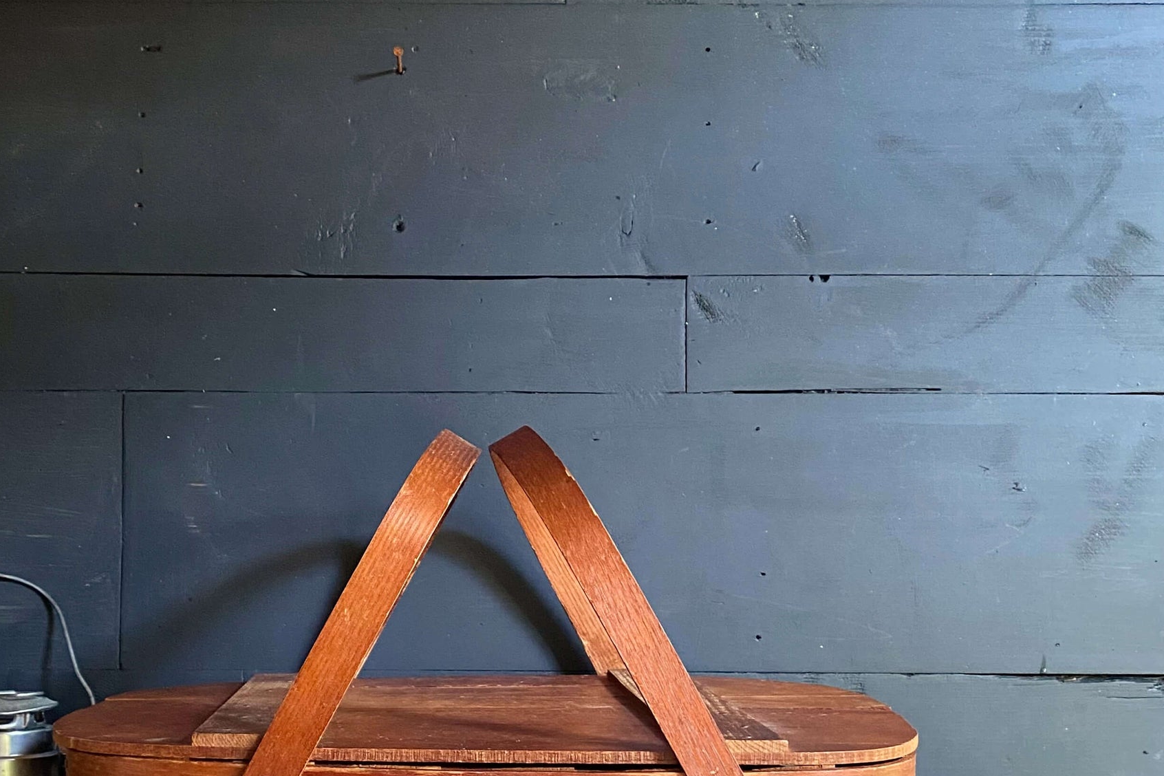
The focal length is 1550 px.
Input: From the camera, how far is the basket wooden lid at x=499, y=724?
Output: 0.857 m
